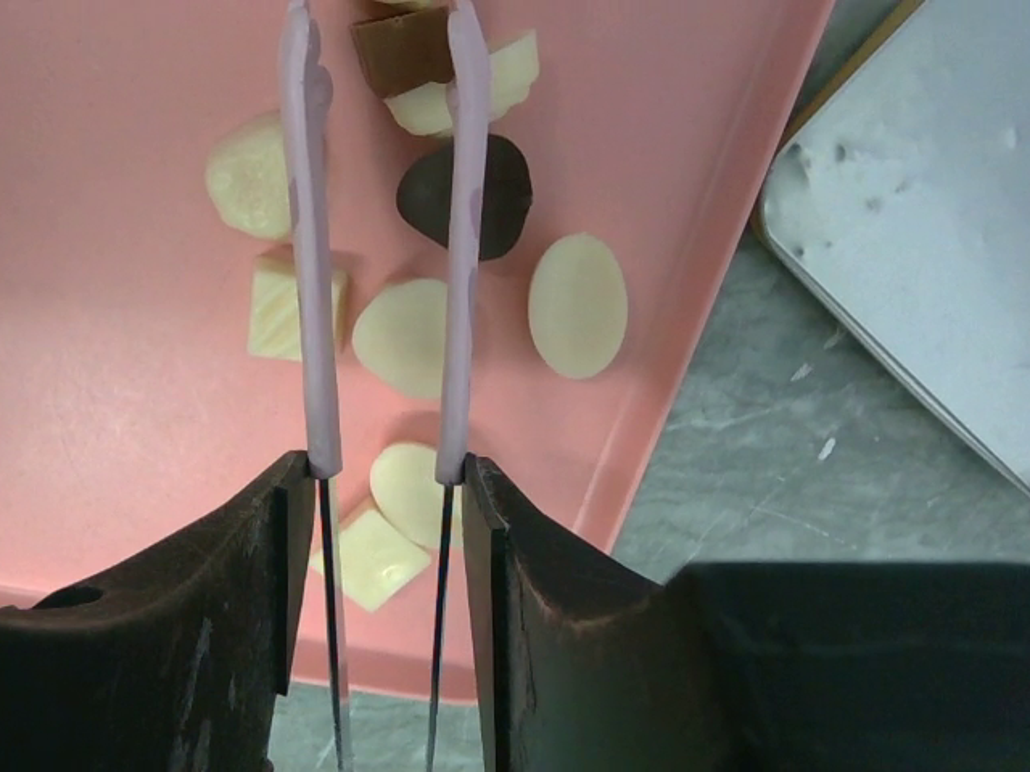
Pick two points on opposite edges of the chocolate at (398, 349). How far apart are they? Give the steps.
Actual size ≈ 3.0 cm
Endpoints: (398, 283), (398, 391)
Apparent size = 391 - 283 = 108 px
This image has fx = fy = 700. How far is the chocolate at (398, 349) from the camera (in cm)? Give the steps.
Distance = focal length * actual size / apparent size = 700 * 3.0 / 108 = 19.4 cm
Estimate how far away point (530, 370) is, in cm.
21.2
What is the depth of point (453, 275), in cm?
14.0
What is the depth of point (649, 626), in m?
0.04
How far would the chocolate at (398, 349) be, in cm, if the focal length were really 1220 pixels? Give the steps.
Distance = focal length * actual size / apparent size = 1220 * 3.0 / 108 = 33.9 cm
